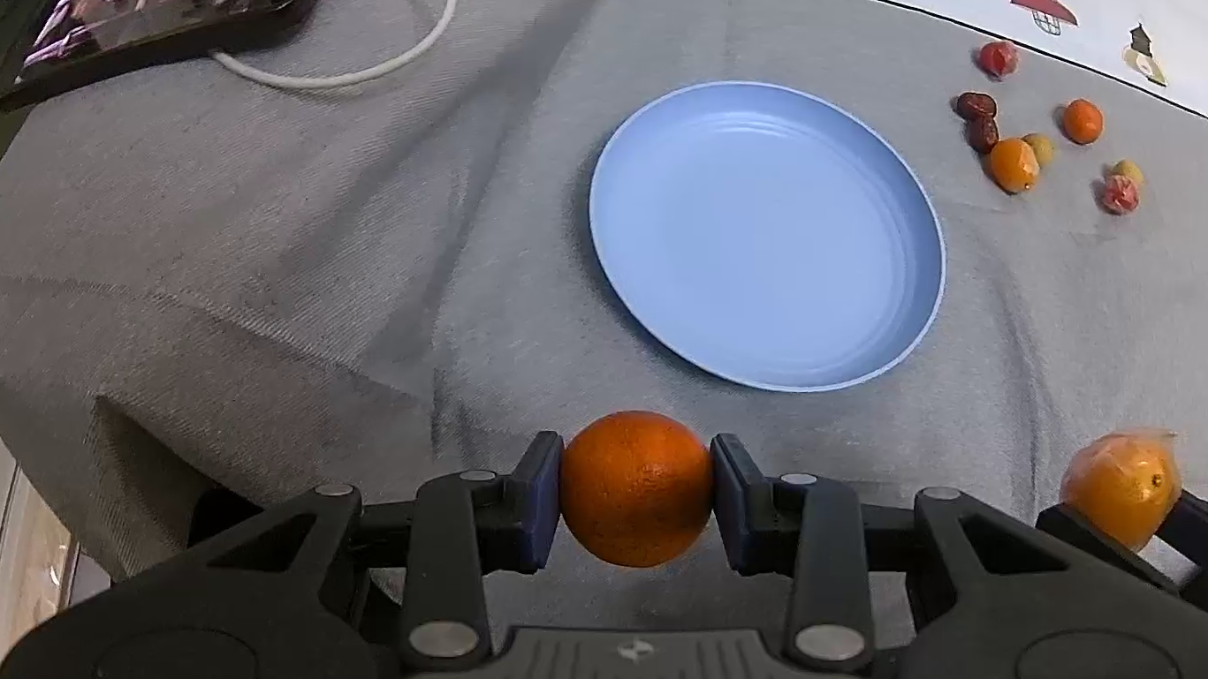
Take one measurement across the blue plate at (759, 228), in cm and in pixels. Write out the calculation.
Physical size ~ 19.9 cm
Edges: (602, 154), (932, 319)
Size in the image = sqrt((932 - 602)**2 + (319 - 154)**2) = 369 px
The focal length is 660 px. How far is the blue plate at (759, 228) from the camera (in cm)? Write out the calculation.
Depth = focal length * physical size / size in the image = 660 * 19.9 / 369 = 35.6 cm
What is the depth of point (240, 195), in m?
0.17
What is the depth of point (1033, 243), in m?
0.39
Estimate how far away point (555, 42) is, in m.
0.37
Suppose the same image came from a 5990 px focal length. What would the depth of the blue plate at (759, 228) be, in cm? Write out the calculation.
Depth = focal length * physical size / size in the image = 5990 * 19.9 / 369 = 323.0 cm
